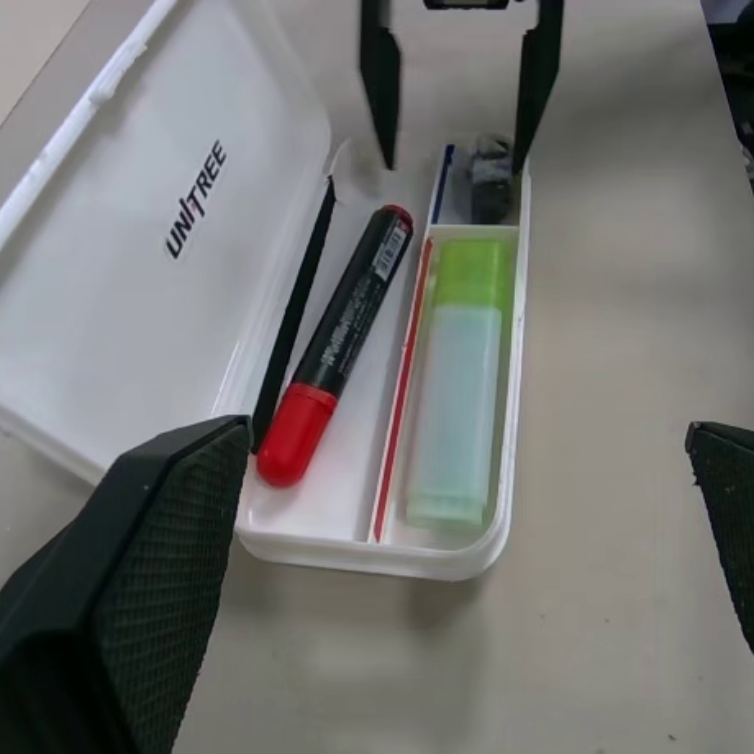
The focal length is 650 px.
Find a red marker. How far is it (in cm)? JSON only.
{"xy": [335, 343], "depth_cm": 22.3}
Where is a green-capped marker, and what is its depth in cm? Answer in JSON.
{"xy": [454, 379], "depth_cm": 21.9}
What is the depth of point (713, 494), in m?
0.10
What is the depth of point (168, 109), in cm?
19.7
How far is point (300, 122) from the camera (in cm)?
27.3
